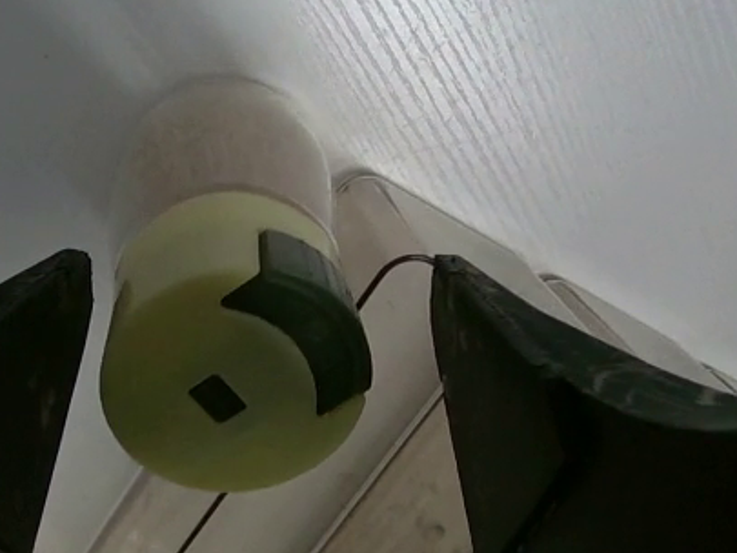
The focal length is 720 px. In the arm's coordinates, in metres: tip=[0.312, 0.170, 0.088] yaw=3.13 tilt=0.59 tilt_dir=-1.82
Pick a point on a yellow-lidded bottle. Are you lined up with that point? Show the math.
Yellow-lidded bottle: pixel (233, 373)
Spot straight below the gripper: (257, 269)
Offset right in the image: about -0.008 m
Offset up in the image: about -0.003 m
Image right, in the arm's axes = (cos(yaw), sin(yaw)) = (cos(3.13), sin(3.13)) = (-1.000, 0.012)
Image up, in the arm's axes = (-sin(yaw), cos(yaw)) = (-0.012, -1.000)
Move = offset right * image right + offset up * image up = -0.008 * (-1.000, 0.012) + (-0.003) * (-0.012, -1.000) = (0.008, 0.003) m
New position = tip + move = (0.312, 0.170) + (0.008, 0.003) = (0.320, 0.173) m
Distance to move = sqrt(0.008^2 + 0.003^2) = 0.009 m
Lined up (within 0.02 m)? 0.009 < 0.02, so yes
